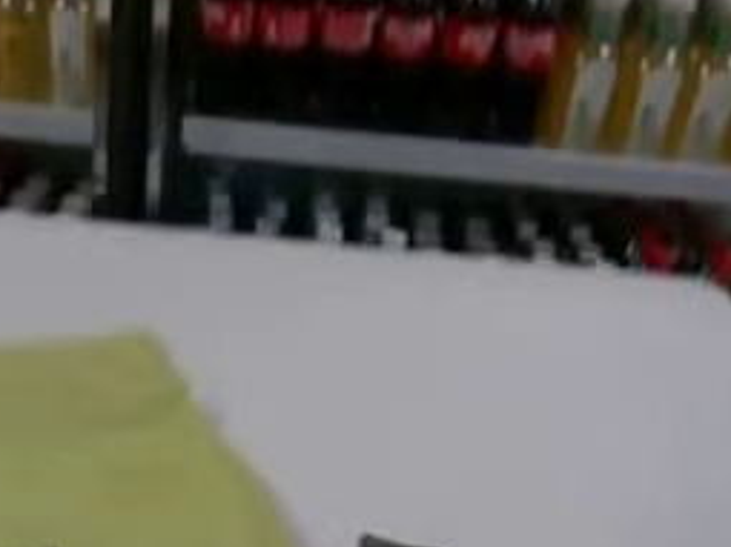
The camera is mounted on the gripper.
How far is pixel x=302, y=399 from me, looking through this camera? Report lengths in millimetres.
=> 537 millimetres
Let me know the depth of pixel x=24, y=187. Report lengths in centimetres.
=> 130.8 centimetres
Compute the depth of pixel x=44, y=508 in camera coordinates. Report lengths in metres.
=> 0.415 metres
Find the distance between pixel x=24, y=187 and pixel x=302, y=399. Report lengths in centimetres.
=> 91.3 centimetres
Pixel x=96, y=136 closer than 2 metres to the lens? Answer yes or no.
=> Yes
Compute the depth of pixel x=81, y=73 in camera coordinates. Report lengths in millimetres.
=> 1153 millimetres
